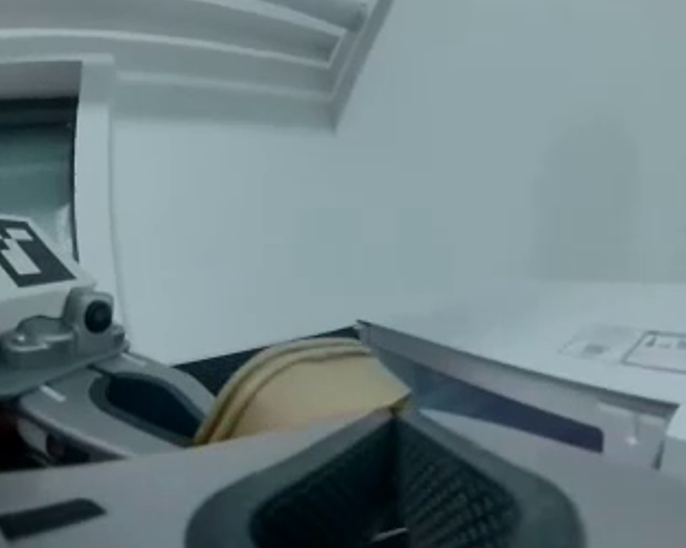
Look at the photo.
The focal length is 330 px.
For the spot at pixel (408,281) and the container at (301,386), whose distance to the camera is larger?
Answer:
Looks like the spot at pixel (408,281).
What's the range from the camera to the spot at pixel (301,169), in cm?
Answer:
The depth is 140.7 centimetres.
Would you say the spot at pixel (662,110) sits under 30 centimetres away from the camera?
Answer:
No
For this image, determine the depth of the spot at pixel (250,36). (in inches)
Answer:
Somewhere near 48.3 inches.
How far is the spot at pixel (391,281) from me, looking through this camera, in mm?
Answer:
The depth is 1285 millimetres.
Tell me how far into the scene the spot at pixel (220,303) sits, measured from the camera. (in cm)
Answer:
Its depth is about 126.1 centimetres.
